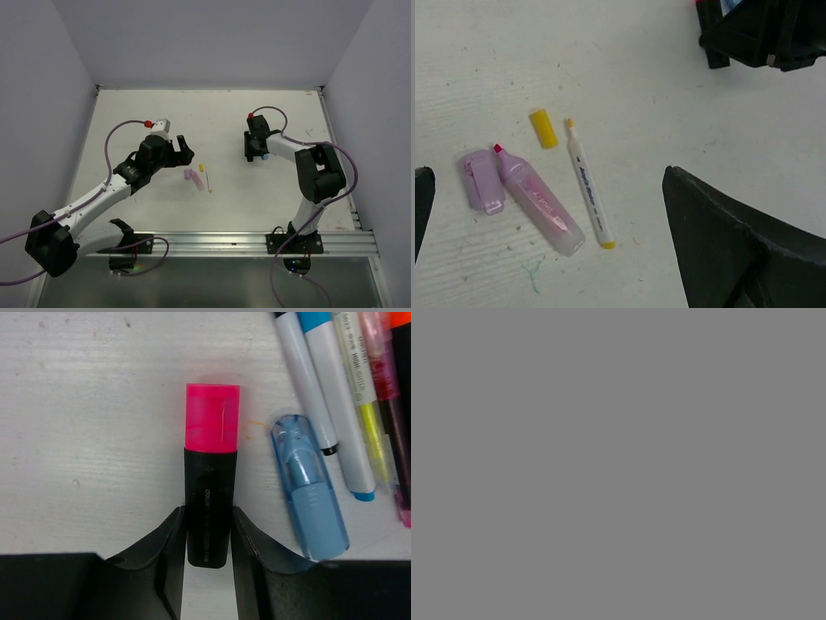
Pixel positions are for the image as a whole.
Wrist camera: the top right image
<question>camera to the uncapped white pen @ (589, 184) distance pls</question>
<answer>Approximately 12.6 inches</answer>
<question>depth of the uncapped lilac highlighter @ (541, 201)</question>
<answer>Approximately 11.4 inches</answer>
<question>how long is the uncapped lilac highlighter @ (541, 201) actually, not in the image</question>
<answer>Approximately 4.0 inches</answer>
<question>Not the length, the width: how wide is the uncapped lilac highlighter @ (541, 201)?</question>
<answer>Approximately 1.0 inches</answer>
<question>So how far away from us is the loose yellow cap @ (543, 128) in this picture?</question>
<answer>Approximately 12.1 inches</answer>
